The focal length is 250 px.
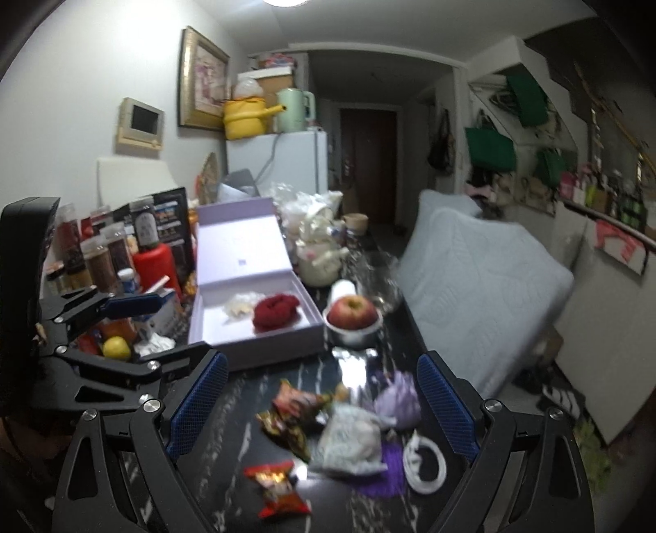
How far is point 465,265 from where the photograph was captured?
1.674 feet

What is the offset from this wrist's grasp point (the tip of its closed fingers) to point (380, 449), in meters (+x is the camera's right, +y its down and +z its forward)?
(0.062, 0.147, 0.095)

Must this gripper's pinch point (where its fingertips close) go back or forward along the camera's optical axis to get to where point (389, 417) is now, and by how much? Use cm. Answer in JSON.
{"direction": "forward", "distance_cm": 12.6}

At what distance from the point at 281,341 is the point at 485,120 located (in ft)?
7.274

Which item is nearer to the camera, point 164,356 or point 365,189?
point 164,356

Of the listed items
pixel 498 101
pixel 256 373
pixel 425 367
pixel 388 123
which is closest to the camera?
pixel 425 367

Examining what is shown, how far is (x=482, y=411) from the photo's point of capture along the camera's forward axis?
0.067m

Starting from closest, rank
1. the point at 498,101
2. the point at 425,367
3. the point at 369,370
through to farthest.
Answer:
1. the point at 425,367
2. the point at 369,370
3. the point at 498,101

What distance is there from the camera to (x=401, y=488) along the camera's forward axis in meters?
0.195

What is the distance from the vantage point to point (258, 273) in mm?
564

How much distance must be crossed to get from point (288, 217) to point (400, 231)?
10.788 feet

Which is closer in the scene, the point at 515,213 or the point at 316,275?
the point at 316,275

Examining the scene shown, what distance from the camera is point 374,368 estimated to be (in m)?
0.379

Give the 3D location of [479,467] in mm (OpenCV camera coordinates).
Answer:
(43, 51, 45)

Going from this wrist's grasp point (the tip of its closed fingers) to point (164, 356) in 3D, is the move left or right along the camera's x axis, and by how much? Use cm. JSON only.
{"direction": "left", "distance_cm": 9.2}

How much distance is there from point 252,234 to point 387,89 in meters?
3.025

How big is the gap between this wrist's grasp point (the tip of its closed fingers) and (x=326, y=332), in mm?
322

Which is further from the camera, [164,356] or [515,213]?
[515,213]

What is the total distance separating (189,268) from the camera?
2.024 feet

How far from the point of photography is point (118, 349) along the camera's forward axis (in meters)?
0.337

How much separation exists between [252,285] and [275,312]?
0.151 meters

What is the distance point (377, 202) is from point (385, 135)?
3.747ft

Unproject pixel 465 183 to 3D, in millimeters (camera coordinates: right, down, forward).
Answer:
(1145, -776, 1687)

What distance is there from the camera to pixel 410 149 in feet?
10.555

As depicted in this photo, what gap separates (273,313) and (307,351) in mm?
92

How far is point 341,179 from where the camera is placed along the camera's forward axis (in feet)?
12.424

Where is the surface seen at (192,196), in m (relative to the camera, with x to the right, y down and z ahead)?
(-0.579, -0.370, 0.970)
